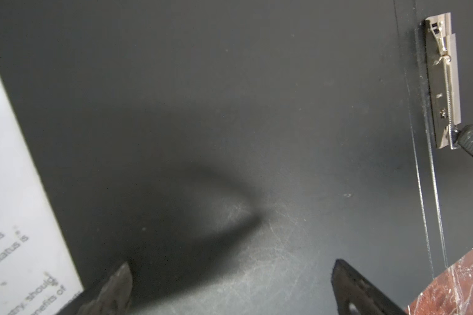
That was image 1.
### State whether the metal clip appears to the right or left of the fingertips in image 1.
right

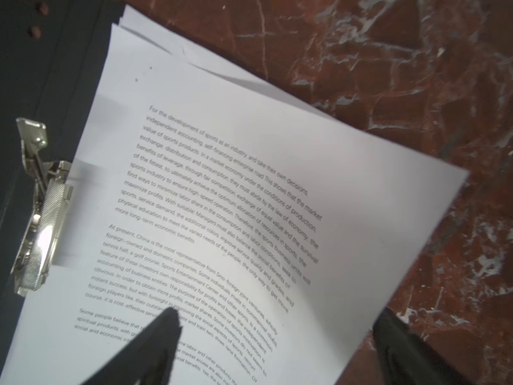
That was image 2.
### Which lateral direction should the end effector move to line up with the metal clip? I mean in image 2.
left

